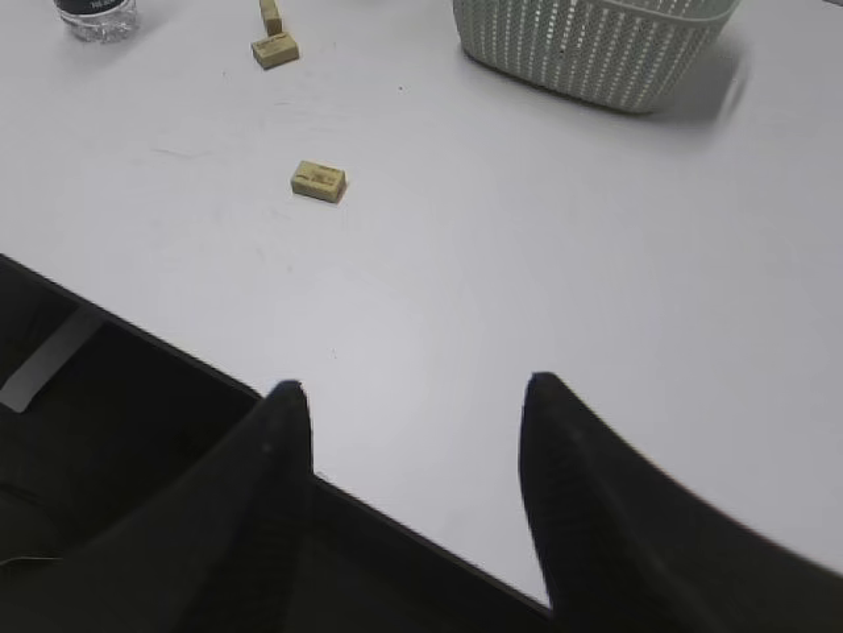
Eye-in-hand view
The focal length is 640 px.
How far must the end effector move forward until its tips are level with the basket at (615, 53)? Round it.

Estimated 37 cm.

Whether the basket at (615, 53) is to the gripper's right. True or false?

true

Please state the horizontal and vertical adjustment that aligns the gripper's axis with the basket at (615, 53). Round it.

The gripper should go 14 cm to the right and 4 cm up.

